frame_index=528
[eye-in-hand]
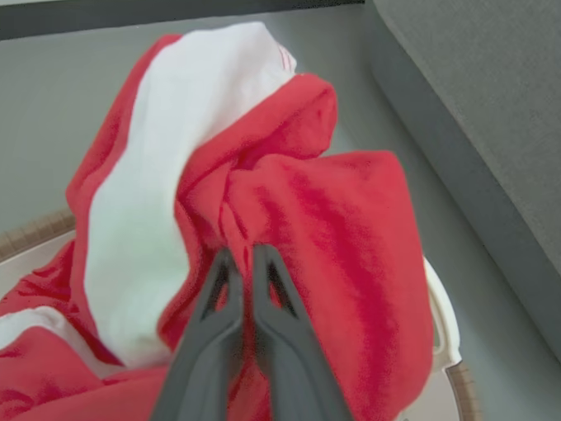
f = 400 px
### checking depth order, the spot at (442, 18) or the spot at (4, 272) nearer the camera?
spot at (4, 272)

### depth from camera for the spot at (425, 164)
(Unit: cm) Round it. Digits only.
51

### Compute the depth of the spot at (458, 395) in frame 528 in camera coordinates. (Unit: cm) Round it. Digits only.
23

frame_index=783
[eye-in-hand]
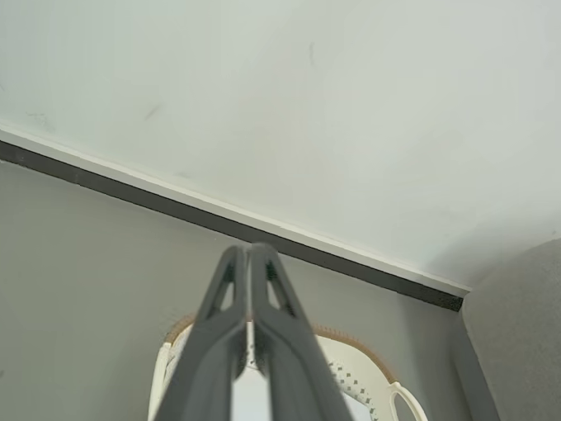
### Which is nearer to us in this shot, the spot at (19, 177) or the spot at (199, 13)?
spot at (199, 13)

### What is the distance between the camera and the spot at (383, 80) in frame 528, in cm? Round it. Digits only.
48

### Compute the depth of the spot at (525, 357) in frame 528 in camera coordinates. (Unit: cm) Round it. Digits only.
44

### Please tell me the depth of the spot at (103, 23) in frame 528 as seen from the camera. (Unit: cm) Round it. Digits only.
45

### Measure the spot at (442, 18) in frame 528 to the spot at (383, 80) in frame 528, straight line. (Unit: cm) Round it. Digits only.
10

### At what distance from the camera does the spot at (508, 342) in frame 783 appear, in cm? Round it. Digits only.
63

